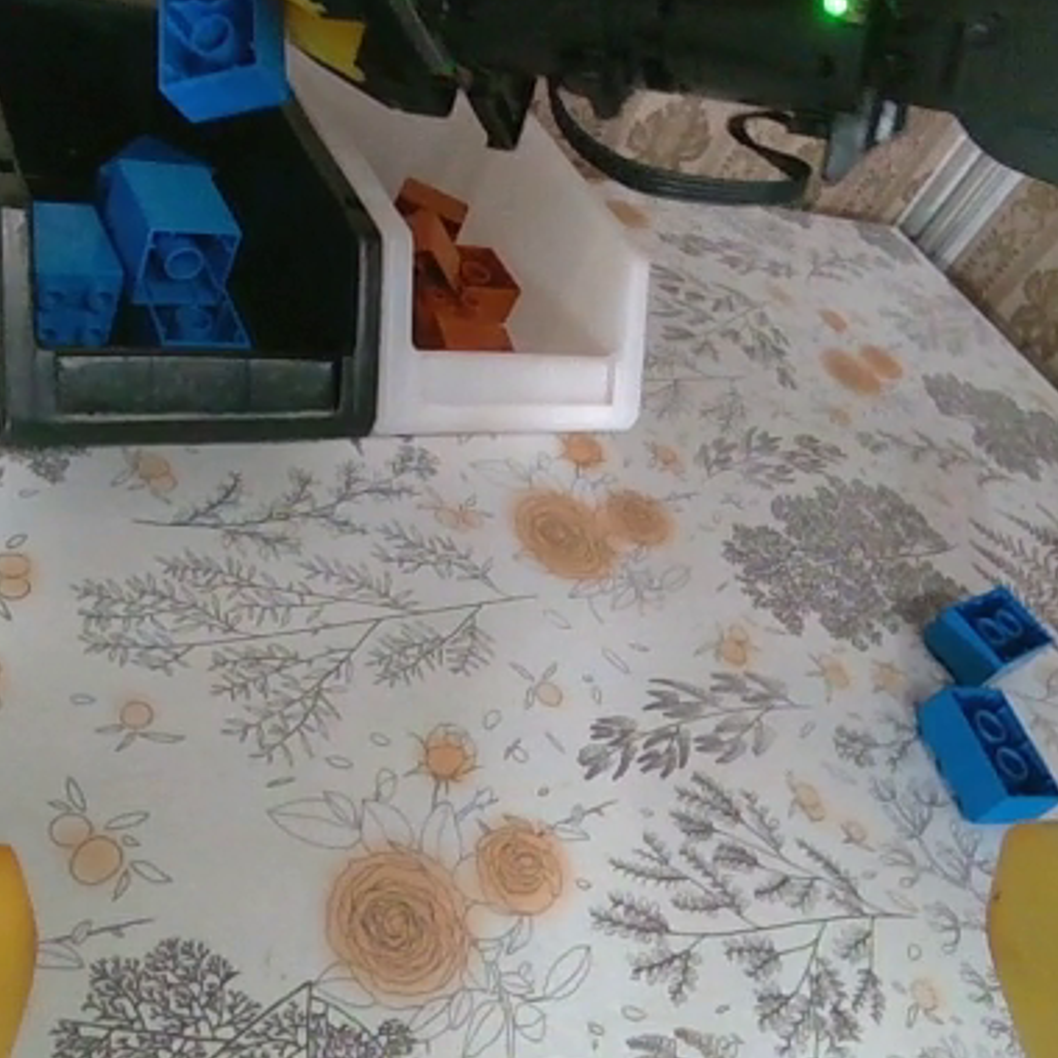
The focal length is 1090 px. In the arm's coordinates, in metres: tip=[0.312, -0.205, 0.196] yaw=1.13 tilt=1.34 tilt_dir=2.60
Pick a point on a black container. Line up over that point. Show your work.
Black container: pixel (187, 393)
Where the gripper would land: below the picture
Gap right in the picture ≈ -0.045 m
Gap up in the picture ≈ 0.222 m
Picture right, in the arm's axes = (cos(yaw), sin(yaw)) = (cos(1.13), sin(1.13)) = (0.427, 0.904)
Picture up, in the arm's axes = (-sin(yaw), cos(yaw)) = (-0.904, 0.427)
Move = gap right · picture right + gap up · picture up = -0.045 · (0.427, 0.904) + 0.222 · (-0.904, 0.427) = (-0.220, 0.054) m
Target = tip + move = (0.312, -0.205) + (-0.220, 0.054) = (0.092, -0.151) m
Distance to move = √((-0.220)² + 0.054²) = 0.227 m
Lined up before moving (within 0.02 m)? 0.227 ≥ 0.02, so no
